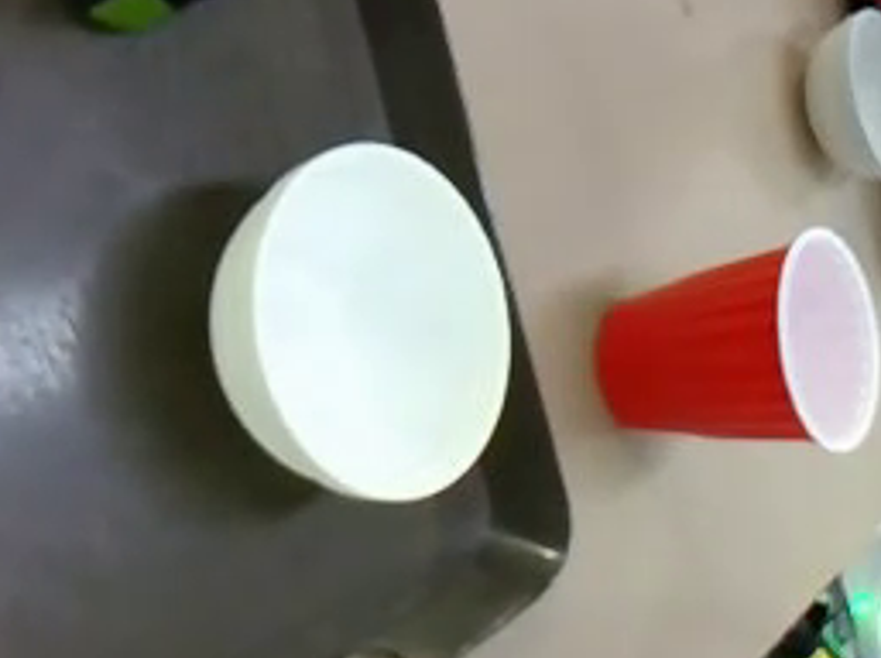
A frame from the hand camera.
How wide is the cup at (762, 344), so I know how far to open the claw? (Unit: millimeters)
75mm
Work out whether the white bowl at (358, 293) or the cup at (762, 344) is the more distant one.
The cup
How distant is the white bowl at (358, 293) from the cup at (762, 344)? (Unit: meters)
0.190m
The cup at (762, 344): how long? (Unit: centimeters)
13.2cm
